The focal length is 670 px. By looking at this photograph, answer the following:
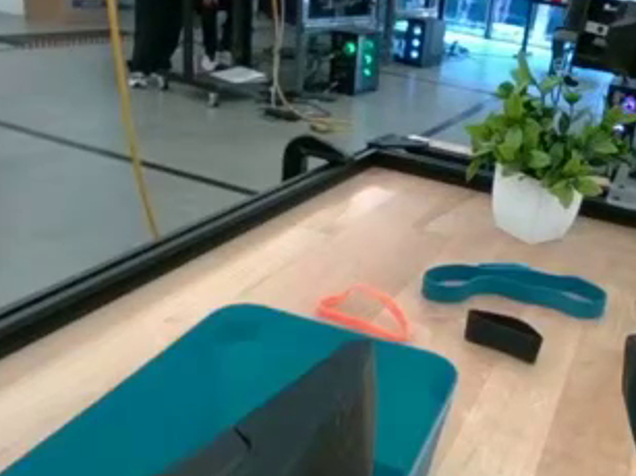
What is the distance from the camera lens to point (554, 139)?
1.876ft

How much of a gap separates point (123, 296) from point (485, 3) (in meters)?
4.435

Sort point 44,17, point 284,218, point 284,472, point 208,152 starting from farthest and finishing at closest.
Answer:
point 44,17 > point 208,152 > point 284,218 > point 284,472

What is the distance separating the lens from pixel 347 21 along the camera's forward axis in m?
4.573

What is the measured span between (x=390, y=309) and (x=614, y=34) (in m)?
0.283

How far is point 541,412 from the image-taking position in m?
0.379

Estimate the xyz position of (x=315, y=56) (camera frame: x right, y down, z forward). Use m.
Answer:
(0.002, -1.260, 4.743)

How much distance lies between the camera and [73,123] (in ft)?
12.649

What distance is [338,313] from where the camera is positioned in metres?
0.472

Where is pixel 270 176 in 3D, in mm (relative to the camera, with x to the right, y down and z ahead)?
(-215, -295, 3341)

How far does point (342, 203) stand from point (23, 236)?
2.131 metres

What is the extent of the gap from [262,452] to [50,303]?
0.403m

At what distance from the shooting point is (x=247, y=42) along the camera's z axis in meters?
4.751

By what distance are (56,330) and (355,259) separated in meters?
0.228

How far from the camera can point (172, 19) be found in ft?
14.817

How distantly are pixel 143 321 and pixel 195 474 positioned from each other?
1.325ft

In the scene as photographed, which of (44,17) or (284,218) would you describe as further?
(44,17)

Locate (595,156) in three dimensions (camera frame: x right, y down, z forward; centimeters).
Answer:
(24.6, -7.3, 56.5)

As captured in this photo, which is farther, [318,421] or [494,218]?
[494,218]

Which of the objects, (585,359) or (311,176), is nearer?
(585,359)

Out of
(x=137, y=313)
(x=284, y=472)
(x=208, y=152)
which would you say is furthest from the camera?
(x=208, y=152)

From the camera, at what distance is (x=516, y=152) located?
0.570 metres

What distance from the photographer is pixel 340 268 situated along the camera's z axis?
545mm
